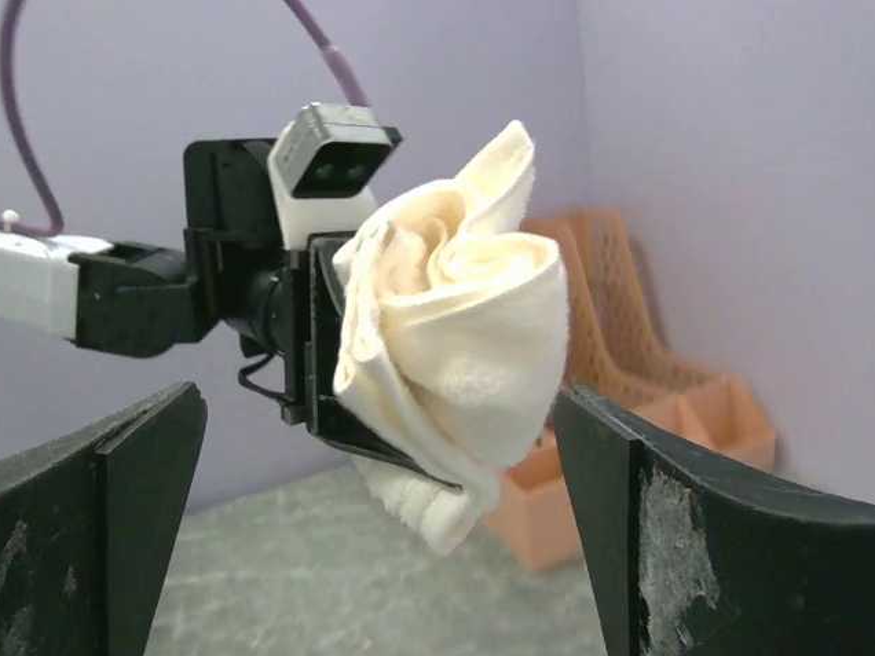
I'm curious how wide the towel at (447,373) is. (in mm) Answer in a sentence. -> The towel at (447,373) measures 76 mm across.
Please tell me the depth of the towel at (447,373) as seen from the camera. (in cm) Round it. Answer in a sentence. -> The towel at (447,373) appears at a camera distance of 20 cm.
